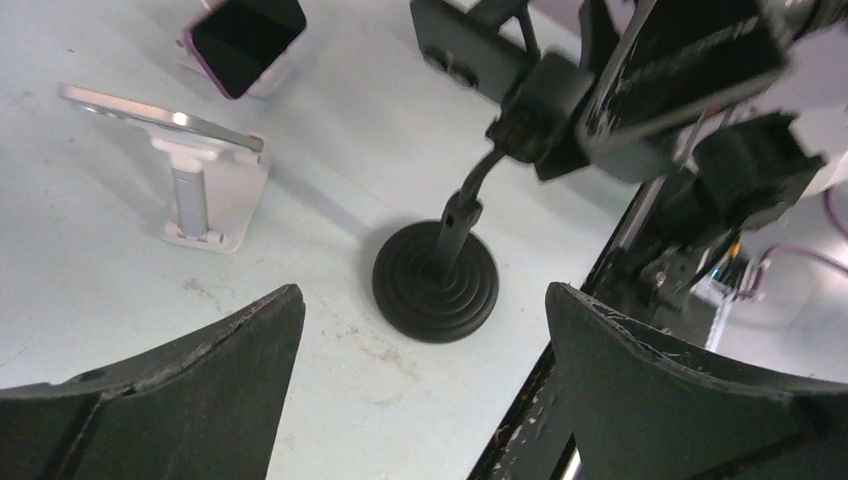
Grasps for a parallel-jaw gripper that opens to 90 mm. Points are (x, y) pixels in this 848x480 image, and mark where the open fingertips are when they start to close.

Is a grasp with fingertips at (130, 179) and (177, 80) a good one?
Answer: Yes

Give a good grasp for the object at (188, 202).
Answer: [[141, 161], [175, 95]]

